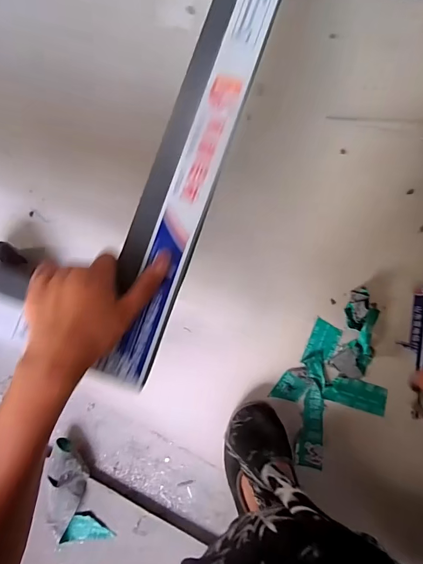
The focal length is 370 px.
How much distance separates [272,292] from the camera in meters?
0.545

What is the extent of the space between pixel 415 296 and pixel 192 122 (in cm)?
39.4

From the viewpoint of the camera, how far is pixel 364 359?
0.535 meters

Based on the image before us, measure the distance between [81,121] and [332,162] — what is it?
356mm

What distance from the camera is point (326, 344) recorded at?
0.537m

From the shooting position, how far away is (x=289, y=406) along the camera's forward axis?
547 millimetres

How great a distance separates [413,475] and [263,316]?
34.3 cm

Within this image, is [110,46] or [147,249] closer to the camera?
[147,249]

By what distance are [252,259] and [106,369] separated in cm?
27.0

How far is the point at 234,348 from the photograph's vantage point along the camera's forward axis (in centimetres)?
55.4

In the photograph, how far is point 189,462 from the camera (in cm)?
56.1

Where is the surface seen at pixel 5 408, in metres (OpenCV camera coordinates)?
(-0.167, 0.103, 0.305)

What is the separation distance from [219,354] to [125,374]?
0.219 m

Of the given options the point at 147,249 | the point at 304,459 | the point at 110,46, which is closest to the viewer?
the point at 147,249

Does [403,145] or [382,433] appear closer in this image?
[403,145]

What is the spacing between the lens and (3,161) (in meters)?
0.549

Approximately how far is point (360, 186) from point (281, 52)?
0.708 feet

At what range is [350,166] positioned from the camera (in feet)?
1.715

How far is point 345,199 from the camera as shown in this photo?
1.742ft

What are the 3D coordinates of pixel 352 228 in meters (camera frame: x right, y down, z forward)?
(0.204, -0.077, 0.536)

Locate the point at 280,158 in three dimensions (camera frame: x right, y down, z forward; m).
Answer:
(0.098, -0.174, 0.524)

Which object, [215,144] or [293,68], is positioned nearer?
[215,144]

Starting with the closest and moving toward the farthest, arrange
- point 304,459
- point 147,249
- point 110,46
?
point 147,249
point 110,46
point 304,459
